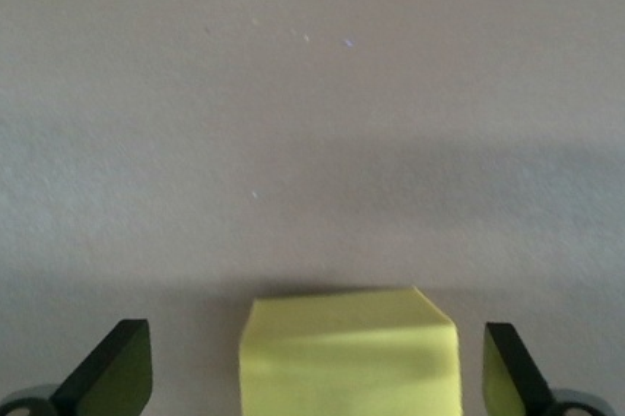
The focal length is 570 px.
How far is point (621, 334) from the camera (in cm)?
22.9
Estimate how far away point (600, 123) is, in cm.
23.4
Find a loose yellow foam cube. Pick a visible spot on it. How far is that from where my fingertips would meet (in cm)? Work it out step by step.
Where the fingertips would meet: pixel (316, 354), depth ≈ 16.4 cm
Loose yellow foam cube: pixel (351, 387), depth ≈ 15.7 cm
Forward = object depth − fingertip depth = 15.7 − 16.4 = -0.7 cm
Right of the fingertips ≈ 1.0 cm
Down from the fingertips ≈ 0.6 cm
Distance = √(forward² + right² + down²) = √((-0.7)² + 1.0² + 0.6²) = 1.4 cm
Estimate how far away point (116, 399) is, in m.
0.129
